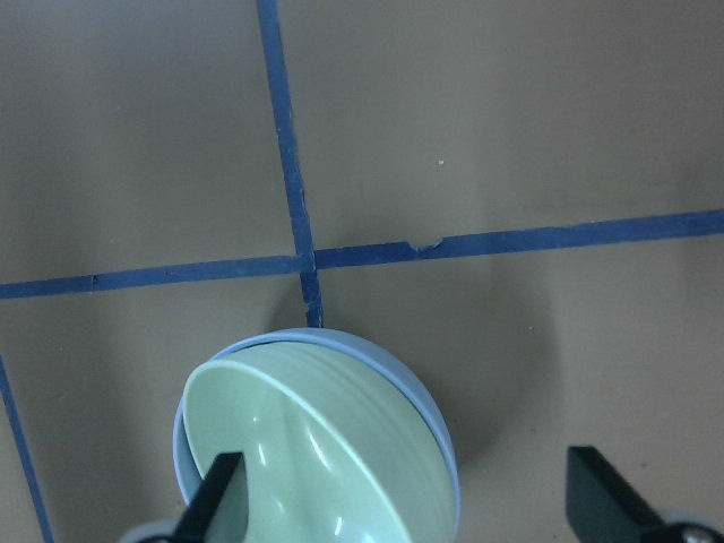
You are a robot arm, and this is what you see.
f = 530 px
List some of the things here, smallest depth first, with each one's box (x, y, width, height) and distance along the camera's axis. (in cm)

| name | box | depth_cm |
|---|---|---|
| light green bowl | [182, 342, 273, 201] | 19.8 |
| light blue bowl | [172, 328, 290, 204] | 25.8 |

